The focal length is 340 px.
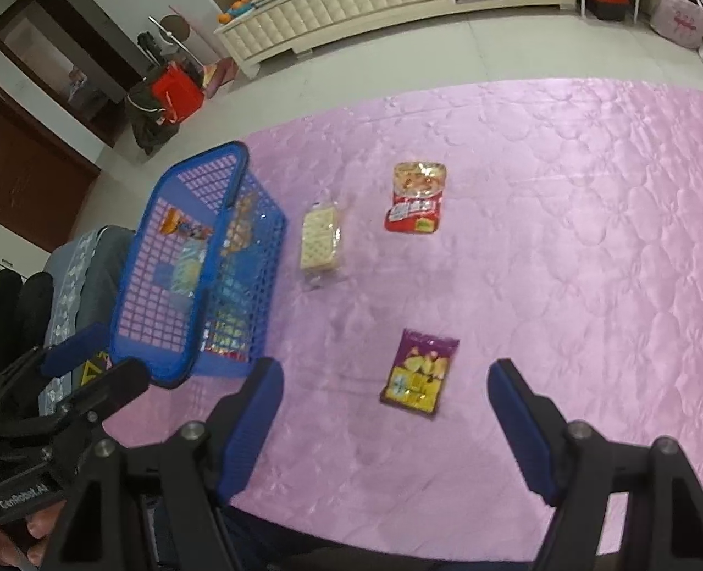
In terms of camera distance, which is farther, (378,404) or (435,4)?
(435,4)

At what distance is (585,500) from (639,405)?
0.855 ft

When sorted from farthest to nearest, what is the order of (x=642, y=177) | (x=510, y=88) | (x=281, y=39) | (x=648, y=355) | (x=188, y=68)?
1. (x=188, y=68)
2. (x=281, y=39)
3. (x=510, y=88)
4. (x=642, y=177)
5. (x=648, y=355)

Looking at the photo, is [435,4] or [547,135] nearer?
[547,135]

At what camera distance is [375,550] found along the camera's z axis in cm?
25.2

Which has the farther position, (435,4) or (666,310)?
(435,4)

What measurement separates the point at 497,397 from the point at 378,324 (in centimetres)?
23.3

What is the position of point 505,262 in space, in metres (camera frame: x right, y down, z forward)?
(0.147, -0.021, 0.298)

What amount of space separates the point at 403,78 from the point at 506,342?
3.709ft

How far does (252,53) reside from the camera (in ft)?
4.479

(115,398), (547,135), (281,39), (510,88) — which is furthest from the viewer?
(281,39)

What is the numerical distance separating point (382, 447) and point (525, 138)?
1.215ft

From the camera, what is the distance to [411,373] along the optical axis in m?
0.291

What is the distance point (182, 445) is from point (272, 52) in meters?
1.808

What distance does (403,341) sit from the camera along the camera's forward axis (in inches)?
12.02

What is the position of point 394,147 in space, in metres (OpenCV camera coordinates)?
(0.052, -0.175, 0.400)

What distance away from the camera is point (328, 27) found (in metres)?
1.215

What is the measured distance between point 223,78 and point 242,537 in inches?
86.88

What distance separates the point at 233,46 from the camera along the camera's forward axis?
131.2cm

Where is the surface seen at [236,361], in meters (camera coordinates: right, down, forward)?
(-0.121, 0.080, 0.332)

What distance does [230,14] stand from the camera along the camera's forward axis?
1169 millimetres

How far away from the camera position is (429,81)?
1008 millimetres

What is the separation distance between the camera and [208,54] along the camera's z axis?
1.616m
